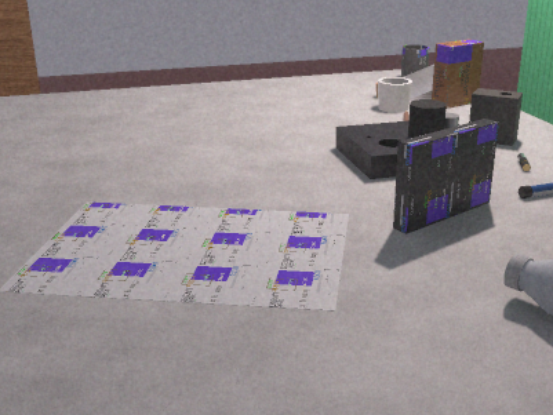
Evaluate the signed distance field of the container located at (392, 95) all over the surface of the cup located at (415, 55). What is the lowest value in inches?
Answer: Roughly 6.6 inches
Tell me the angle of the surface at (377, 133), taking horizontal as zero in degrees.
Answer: Roughly 1 degree
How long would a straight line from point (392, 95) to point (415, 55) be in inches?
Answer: Roughly 8.8 inches
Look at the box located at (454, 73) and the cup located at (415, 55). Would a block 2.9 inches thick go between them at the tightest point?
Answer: Yes
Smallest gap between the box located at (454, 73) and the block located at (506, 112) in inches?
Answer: Roughly 5.4 inches
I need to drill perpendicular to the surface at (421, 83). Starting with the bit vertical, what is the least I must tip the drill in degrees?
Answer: Roughly 19 degrees
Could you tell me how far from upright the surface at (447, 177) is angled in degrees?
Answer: Roughly 0 degrees
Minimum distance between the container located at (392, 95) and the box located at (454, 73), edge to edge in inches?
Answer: Roughly 1.7 inches
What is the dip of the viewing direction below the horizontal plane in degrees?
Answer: Roughly 22 degrees
